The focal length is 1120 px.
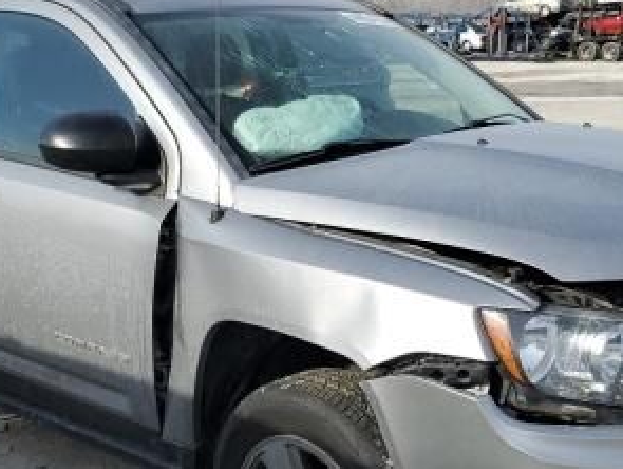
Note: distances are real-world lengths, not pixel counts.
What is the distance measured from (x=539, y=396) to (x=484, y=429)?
15cm

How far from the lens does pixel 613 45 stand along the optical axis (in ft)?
141

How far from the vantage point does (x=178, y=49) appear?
11.5ft

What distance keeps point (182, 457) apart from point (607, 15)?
1672 inches

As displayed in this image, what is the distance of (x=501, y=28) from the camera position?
4661 centimetres

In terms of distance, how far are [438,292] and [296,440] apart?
1.92ft

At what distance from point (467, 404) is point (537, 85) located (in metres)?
26.9

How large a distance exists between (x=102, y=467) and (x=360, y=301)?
6.55 feet

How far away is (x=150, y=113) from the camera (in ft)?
10.8

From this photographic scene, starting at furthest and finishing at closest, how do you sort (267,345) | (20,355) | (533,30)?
(533,30) → (20,355) → (267,345)

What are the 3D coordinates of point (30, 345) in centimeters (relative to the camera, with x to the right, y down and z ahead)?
(-95, 37, 374)

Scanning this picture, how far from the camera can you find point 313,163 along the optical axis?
322 cm

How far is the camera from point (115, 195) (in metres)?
3.36

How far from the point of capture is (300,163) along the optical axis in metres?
3.21

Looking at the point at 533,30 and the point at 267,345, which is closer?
the point at 267,345

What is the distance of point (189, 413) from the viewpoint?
10.5 ft

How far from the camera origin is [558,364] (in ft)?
8.18

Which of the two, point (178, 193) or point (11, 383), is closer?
point (178, 193)

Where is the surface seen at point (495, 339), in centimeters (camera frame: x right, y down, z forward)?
(41, 23, 249)

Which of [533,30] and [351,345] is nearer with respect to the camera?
[351,345]

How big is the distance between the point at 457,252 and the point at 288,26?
1.49m

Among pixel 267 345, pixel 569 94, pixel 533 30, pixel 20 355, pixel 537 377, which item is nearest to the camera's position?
pixel 537 377

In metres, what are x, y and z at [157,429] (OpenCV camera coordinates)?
(-0.47, 0.59, 3.34)
